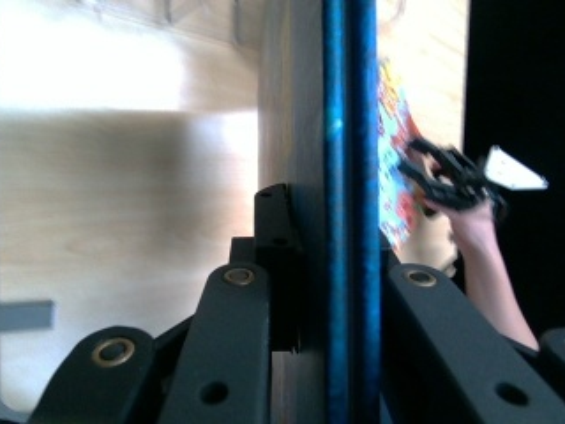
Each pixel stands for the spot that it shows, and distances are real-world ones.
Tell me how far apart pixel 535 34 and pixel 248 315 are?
151.7cm

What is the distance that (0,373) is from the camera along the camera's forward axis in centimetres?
27.3

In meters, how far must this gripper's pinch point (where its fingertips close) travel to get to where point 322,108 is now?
0.05

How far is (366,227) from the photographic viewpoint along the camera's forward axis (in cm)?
6.5

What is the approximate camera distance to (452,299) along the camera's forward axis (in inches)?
2.76

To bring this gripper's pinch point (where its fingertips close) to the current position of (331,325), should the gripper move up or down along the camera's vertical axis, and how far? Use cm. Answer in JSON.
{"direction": "down", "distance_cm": 1.7}

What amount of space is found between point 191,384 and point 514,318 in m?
0.67

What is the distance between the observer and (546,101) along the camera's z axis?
1.16 meters

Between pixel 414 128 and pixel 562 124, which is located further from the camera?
pixel 562 124

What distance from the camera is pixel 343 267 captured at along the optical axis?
0.07m

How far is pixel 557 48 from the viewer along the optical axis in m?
1.17

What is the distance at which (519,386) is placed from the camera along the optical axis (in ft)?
0.17

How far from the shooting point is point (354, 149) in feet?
0.21

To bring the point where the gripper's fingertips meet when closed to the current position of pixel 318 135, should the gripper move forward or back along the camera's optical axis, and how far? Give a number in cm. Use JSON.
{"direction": "back", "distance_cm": 4.1}

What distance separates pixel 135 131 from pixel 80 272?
12.8 centimetres

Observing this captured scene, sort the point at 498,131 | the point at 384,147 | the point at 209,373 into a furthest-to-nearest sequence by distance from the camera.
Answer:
the point at 498,131
the point at 384,147
the point at 209,373

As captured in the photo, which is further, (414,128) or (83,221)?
(414,128)

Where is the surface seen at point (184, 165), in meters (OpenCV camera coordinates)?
(-0.095, -0.045, 0.365)

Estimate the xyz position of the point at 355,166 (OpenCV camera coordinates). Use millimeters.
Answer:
(12, -8, 65)

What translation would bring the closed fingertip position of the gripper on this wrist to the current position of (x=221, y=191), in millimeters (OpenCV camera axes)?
(-69, -23, 285)

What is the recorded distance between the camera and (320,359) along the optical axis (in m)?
0.07

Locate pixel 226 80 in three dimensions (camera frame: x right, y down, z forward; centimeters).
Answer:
(-5.7, -13.5, 39.2)

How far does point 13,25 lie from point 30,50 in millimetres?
18

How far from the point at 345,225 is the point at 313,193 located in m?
0.01

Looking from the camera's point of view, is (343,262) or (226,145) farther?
(226,145)

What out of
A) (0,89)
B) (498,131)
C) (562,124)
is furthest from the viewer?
(498,131)

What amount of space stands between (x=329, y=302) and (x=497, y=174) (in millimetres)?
559
